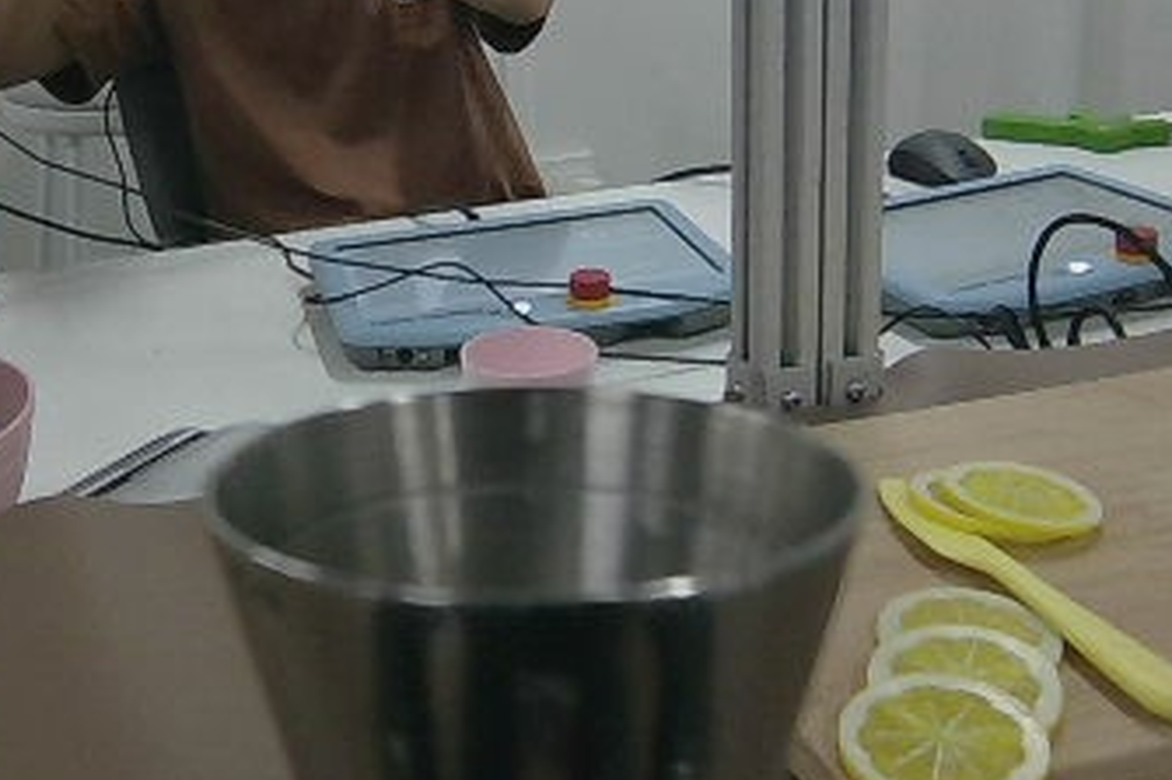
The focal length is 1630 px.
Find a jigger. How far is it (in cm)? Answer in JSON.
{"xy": [533, 610], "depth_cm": 9.6}
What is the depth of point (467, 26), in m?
1.67
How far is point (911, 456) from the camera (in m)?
0.66
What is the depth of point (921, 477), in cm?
62.6
